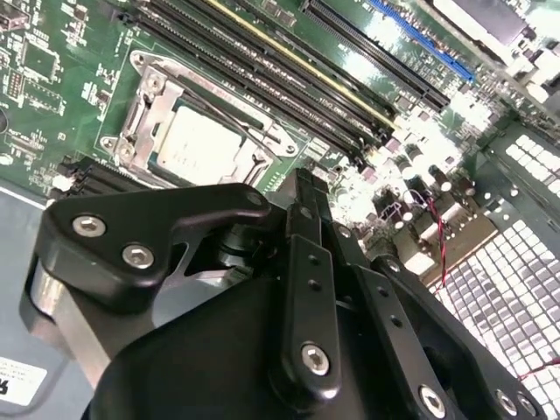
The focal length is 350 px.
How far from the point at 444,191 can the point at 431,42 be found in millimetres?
99

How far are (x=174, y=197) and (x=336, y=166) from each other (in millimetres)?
134

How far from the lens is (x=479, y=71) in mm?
142

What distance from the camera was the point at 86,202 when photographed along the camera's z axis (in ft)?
0.255

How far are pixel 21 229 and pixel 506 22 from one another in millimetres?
258

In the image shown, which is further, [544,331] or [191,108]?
[191,108]

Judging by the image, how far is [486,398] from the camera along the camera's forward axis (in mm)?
78

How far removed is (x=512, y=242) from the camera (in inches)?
7.15

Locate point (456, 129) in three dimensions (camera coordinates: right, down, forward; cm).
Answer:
(10.1, -4.4, 19.5)

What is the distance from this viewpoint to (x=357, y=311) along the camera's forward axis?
0.092 m

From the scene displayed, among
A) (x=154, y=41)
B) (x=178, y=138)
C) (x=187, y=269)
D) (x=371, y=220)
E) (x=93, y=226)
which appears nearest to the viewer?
(x=93, y=226)

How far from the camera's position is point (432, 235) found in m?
0.219

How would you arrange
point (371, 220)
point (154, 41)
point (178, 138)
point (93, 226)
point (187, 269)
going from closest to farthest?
point (93, 226)
point (187, 269)
point (154, 41)
point (178, 138)
point (371, 220)

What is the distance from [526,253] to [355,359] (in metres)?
0.144

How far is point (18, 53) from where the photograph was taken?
0.586 ft

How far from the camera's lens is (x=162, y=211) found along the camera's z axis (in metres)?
0.088

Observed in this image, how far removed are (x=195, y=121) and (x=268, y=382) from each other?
154 millimetres

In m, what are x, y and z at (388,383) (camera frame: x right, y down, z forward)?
(0.022, 0.036, 0.070)

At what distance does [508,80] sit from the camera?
0.386 feet

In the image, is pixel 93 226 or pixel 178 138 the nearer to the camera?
pixel 93 226

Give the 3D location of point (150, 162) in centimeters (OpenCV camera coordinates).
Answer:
(-7.6, -2.7, 20.5)

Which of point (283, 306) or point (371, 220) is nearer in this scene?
point (283, 306)

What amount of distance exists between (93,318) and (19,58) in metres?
0.181
